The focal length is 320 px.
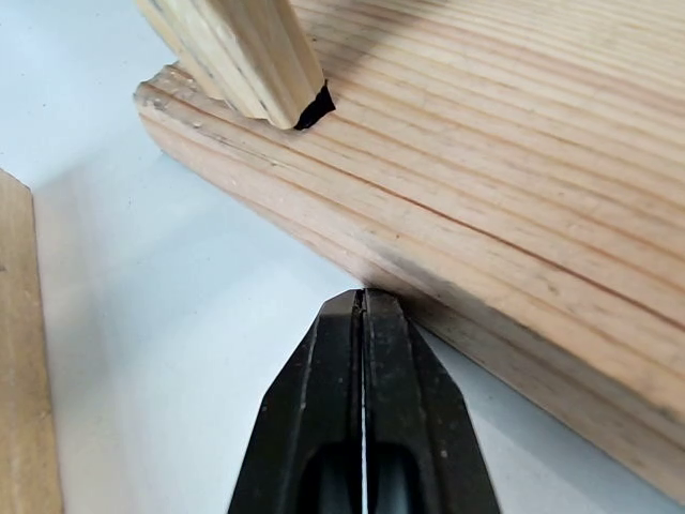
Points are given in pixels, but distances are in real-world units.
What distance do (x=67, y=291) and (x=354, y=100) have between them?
0.372 feet

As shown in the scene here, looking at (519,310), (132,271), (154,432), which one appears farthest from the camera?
(132,271)

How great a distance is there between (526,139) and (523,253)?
0.108ft

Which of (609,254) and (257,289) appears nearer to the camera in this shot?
(609,254)

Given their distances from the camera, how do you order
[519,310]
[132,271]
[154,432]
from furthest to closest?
[132,271] → [154,432] → [519,310]

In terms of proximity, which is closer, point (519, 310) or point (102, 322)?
point (519, 310)

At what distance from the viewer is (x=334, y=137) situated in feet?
0.300

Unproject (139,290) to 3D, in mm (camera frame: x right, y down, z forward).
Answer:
(-70, 4, 107)

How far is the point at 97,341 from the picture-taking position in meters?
0.101

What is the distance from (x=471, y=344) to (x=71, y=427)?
11.2 cm

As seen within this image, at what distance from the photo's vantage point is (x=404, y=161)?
0.084 m

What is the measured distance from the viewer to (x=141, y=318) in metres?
0.103

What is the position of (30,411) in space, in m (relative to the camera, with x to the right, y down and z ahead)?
(-0.090, 0.037, 0.089)

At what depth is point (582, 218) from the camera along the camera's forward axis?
0.071 m

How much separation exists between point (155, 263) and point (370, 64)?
0.315ft

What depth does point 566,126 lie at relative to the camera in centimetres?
8.2

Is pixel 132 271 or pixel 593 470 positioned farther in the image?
pixel 132 271

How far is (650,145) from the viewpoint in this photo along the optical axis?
0.253 ft

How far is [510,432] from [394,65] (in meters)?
0.109

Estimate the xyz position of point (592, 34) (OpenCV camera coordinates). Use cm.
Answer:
(7.2, -7.4, 9.7)

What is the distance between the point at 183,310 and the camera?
102mm

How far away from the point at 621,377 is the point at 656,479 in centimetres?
3.3

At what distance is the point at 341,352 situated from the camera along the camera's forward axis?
0.066m
